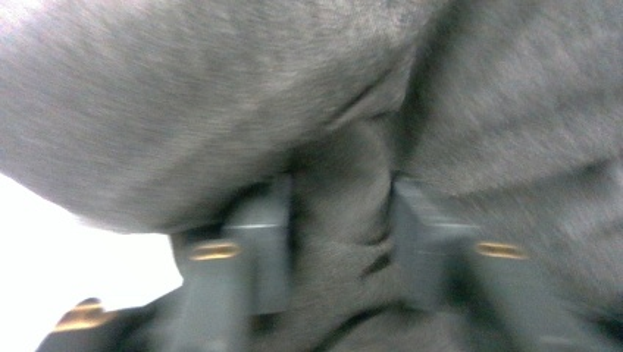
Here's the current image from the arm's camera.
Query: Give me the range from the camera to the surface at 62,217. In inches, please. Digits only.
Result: 5.2
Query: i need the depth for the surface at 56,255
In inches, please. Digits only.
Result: 5.0
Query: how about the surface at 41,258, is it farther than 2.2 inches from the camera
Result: Yes
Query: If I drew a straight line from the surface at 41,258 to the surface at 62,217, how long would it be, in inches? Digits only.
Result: 0.7
